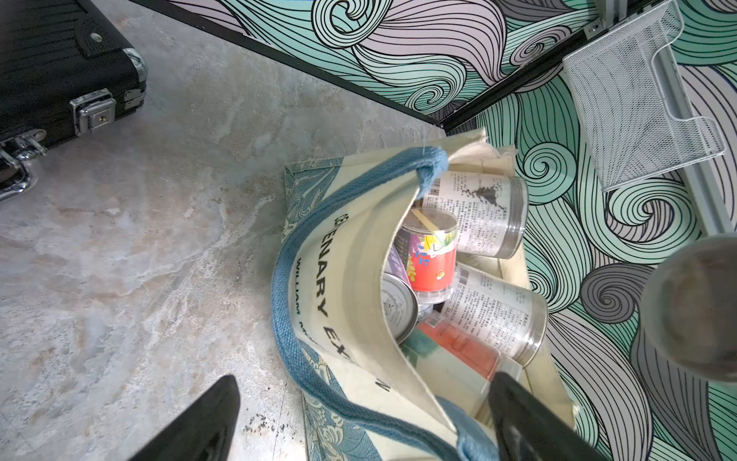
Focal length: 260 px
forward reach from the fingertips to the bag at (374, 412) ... 3.8 centimeters
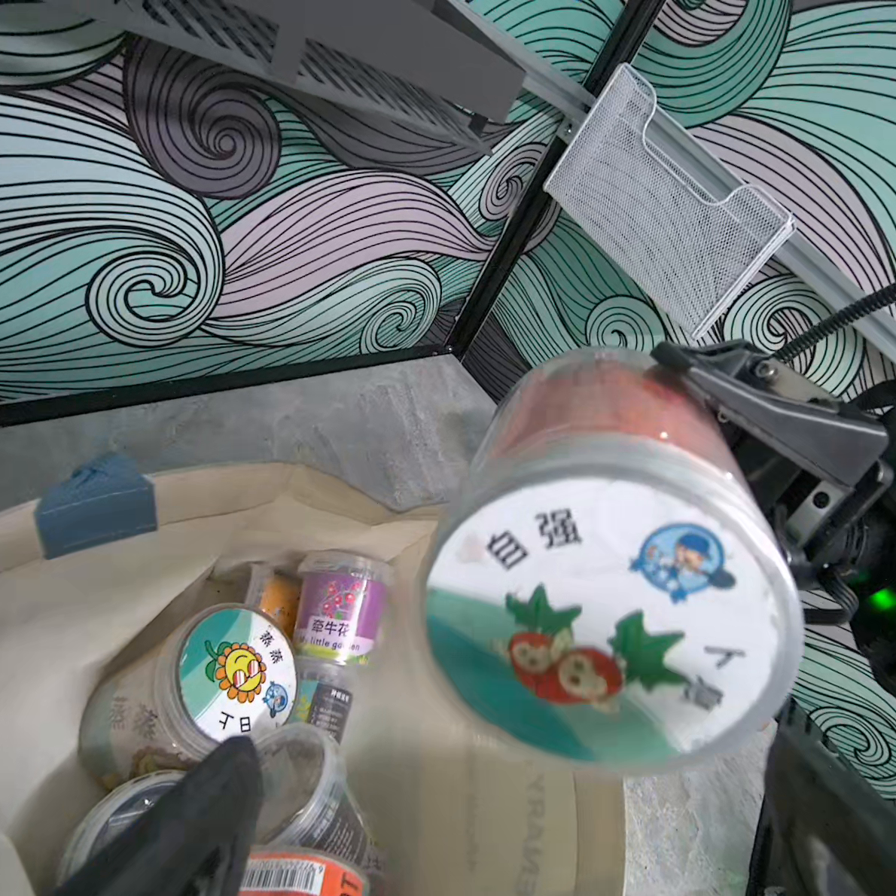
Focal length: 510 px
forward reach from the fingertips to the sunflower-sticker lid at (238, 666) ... 14.8 centimeters
